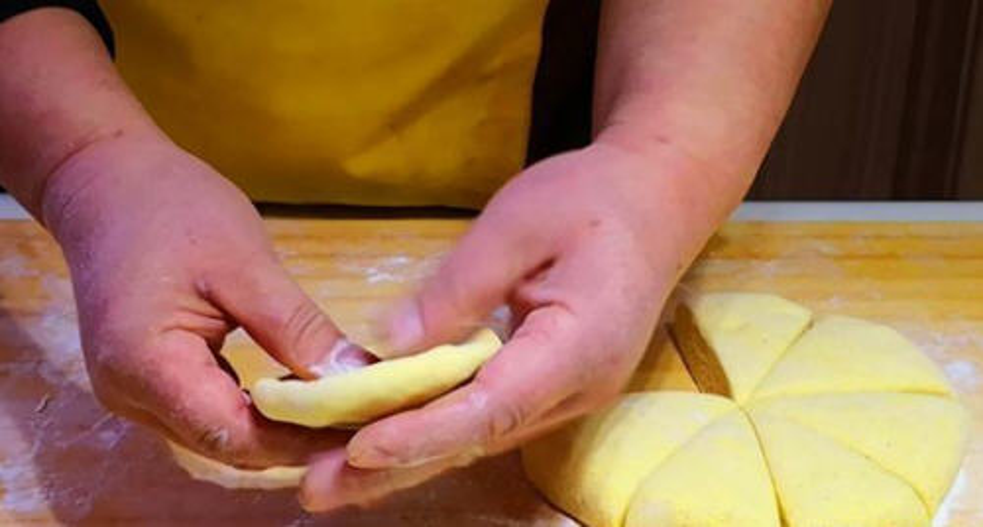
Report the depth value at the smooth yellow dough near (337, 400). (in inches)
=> approximately 29.0 in
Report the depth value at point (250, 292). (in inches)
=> approximately 31.0 in
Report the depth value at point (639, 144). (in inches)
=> approximately 34.3 in
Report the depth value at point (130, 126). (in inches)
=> approximately 33.8 in
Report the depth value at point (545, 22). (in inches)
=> approximately 43.1 in
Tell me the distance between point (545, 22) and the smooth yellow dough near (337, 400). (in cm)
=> approximately 41.4 cm
